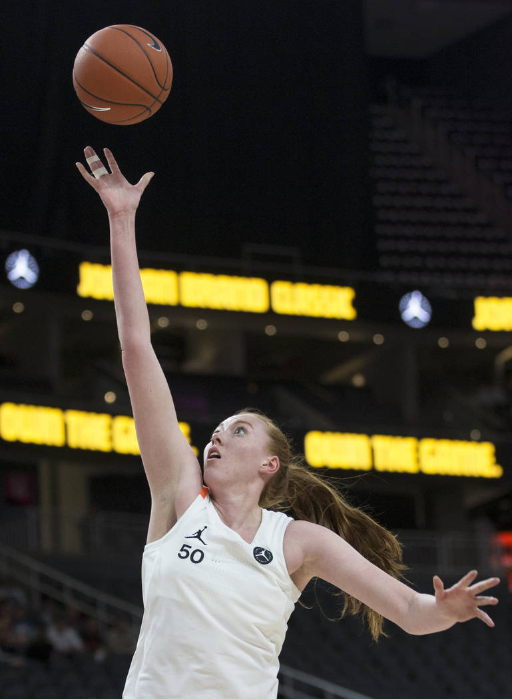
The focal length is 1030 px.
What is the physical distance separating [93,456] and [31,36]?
9467mm

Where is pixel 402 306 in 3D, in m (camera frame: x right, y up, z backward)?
(3.12, 0.91, -21.83)

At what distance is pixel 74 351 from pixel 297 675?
41.2 feet

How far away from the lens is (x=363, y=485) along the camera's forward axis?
22.8 meters

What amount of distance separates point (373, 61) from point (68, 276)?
44.7 ft

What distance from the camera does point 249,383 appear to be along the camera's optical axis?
21.1 m

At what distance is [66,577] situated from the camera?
50.8 feet

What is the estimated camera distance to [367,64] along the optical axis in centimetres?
2633

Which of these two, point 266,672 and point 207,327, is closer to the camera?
point 266,672

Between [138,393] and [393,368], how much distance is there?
21209 millimetres

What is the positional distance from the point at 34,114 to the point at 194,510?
64.4 feet

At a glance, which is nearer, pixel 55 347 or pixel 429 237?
pixel 55 347

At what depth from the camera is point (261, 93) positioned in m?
23.5

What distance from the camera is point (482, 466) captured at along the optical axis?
20297 mm

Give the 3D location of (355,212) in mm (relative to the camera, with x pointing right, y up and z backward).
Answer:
(2305, 3179, -23812)

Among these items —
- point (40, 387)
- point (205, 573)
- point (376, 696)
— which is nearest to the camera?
point (205, 573)

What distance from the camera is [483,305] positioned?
72.6 ft

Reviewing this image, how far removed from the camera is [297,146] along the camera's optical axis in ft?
77.3

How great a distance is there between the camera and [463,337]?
2259 centimetres

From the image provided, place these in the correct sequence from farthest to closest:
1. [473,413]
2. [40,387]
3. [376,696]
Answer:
[473,413] → [40,387] → [376,696]

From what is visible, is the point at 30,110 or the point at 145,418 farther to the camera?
the point at 30,110

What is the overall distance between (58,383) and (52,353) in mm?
895

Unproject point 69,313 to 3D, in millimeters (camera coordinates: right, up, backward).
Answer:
(-3691, 705, -20297)
